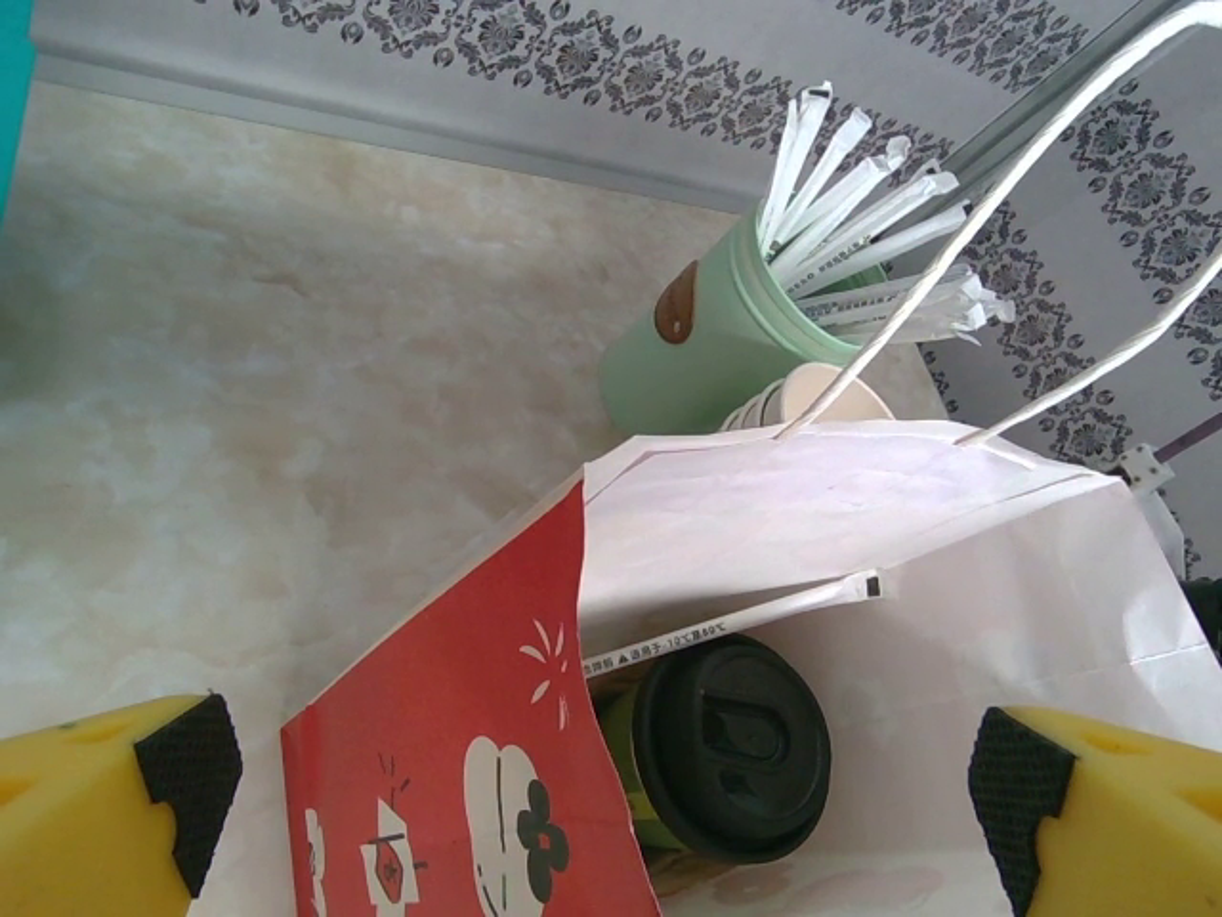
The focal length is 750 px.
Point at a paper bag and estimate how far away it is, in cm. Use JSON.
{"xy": [898, 574], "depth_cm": 30.8}
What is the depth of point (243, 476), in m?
0.357
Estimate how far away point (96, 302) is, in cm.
35.4
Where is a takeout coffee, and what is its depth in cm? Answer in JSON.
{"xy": [732, 749], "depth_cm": 28.2}
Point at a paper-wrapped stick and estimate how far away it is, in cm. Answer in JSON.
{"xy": [736, 627], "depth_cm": 30.5}
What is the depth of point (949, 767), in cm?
28.8
